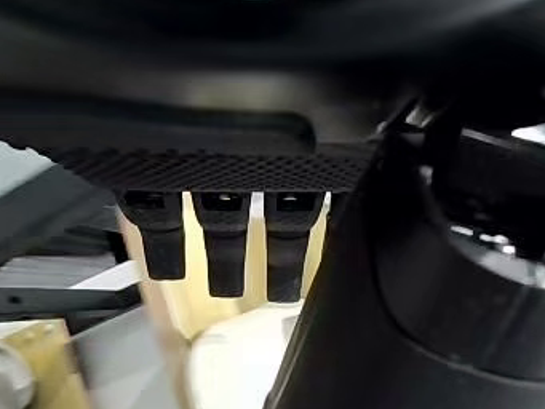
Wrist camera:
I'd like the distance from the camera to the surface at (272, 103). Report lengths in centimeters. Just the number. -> 5.3
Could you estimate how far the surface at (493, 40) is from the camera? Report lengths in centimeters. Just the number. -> 4.6
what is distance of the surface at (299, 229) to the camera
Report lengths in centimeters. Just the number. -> 14.8
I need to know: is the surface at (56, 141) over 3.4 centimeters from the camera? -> Yes
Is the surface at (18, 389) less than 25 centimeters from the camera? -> No
